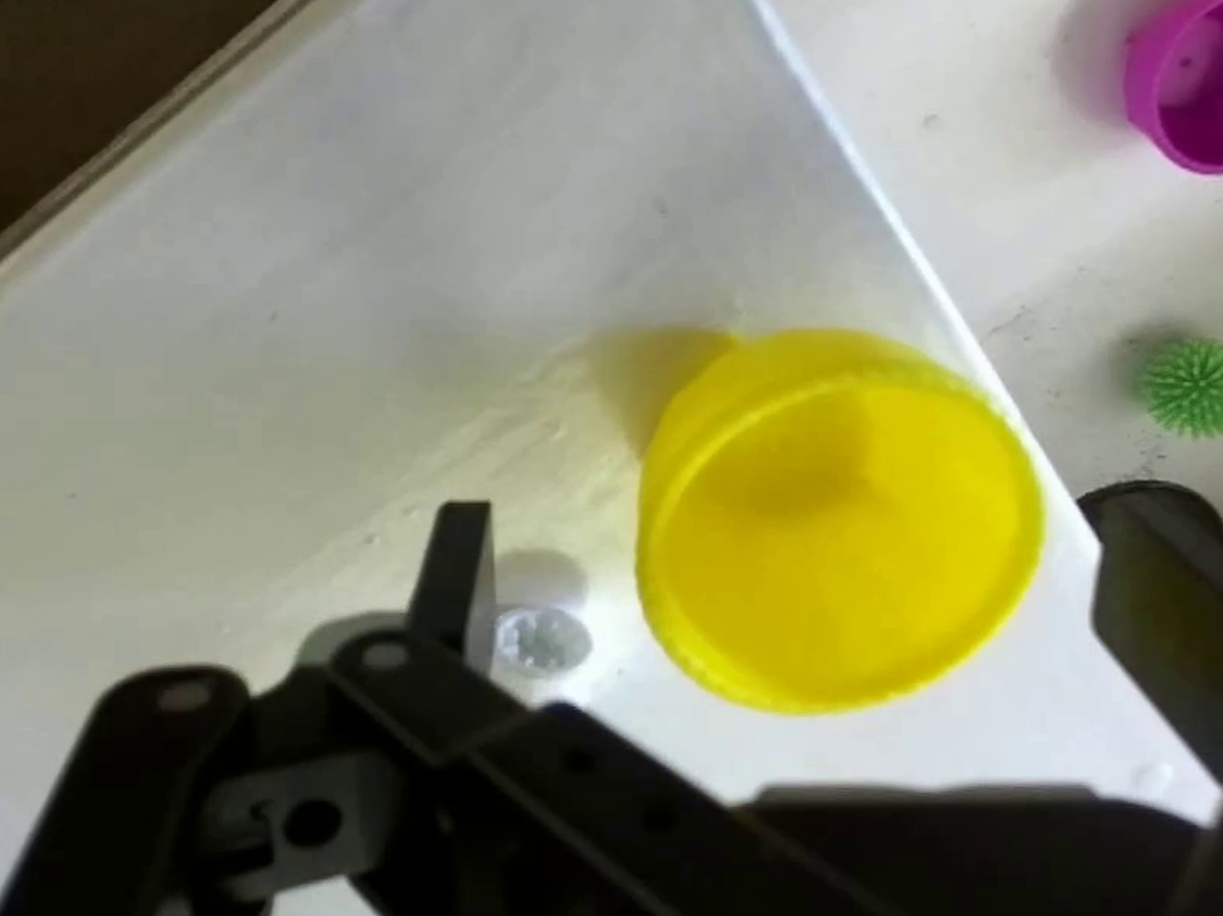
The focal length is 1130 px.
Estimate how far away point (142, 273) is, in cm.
16.8
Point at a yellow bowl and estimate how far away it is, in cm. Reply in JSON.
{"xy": [838, 502], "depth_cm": 16.9}
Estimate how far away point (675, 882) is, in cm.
7.8
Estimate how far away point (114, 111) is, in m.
1.273
